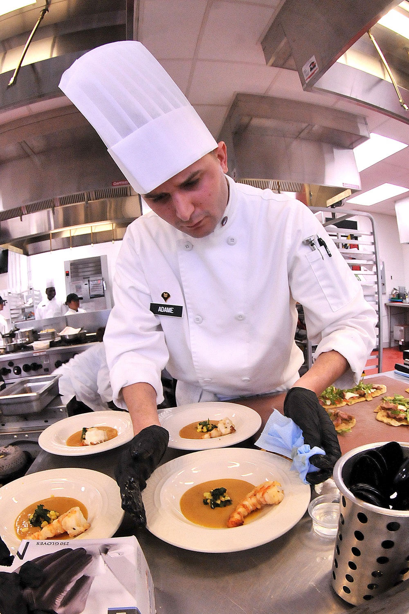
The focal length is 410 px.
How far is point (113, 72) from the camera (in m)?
0.874
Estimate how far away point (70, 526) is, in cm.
60.3
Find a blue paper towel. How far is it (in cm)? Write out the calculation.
Pixel: (288, 443)
Edge pixels: (267, 420), (314, 470)
Apparent size = √((314 − 267)² + (470 − 420)²) = 69 px
Physical size ≈ 12.0 cm
Depth = focal length × physical size ÷ apparent size = 410 × 12.0 ÷ 69 = 71.3 cm
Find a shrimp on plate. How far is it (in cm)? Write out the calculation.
Pixel: (64, 526)
Edge pixels: (27, 538), (85, 519)
Apparent size = √((85 − 27)² + (538 − 519)²) = 61 px
Physical size ≈ 9.2 cm
Depth = focal length × physical size ÷ apparent size = 410 × 9.2 ÷ 61 = 61.8 cm
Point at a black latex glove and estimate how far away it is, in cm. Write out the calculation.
Pixel: (140, 468)
Edge pixels: (127, 511), (153, 424)
Apparent size = √((153 − 127)² + (511 − 424)²) = 91 px
Physical size ≈ 15.2 cm
Depth = focal length × physical size ÷ apparent size = 410 × 15.2 ÷ 91 = 68.5 cm
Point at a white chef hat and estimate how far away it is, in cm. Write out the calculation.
Pixel: (137, 113)
Edge pixels: (86, 53), (184, 168)
Apparent size = √((184 − 86)² + (168 − 53)²) = 151 px
Physical size ≈ 32.9 cm
Depth = focal length × physical size ÷ apparent size = 410 × 32.9 ÷ 151 = 89.3 cm
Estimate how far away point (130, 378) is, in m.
0.940
